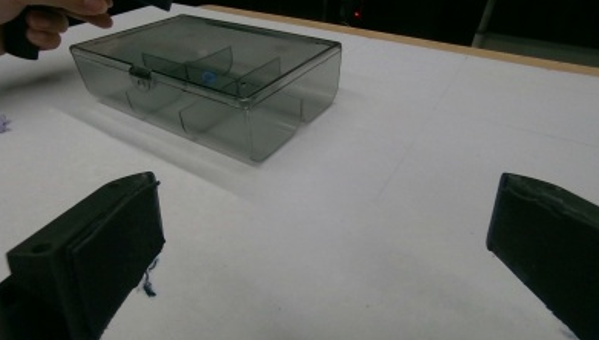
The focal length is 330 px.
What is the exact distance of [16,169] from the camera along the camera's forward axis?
0.216 m

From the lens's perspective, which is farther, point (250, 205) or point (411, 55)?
point (411, 55)

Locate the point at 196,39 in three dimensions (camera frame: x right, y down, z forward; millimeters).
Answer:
(-97, -123, 313)

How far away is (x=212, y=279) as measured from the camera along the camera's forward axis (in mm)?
152

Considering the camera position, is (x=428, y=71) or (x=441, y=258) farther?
(x=428, y=71)

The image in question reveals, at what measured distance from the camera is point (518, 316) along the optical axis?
0.140 m

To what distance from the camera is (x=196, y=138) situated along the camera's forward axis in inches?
9.34

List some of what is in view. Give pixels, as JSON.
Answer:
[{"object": "box", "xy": [209, 81]}]

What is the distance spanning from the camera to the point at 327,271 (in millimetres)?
156

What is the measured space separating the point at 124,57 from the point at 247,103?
15.4 cm

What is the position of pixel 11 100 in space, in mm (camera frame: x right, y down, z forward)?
(-257, -62, 292)

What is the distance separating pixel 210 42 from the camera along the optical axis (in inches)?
12.37

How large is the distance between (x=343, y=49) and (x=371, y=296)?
1.059ft

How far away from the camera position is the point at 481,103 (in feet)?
0.963

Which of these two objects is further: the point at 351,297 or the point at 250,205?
the point at 250,205

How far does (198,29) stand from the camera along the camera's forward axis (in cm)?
31.7

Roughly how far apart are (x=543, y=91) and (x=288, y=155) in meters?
0.262

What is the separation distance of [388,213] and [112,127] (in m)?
0.215
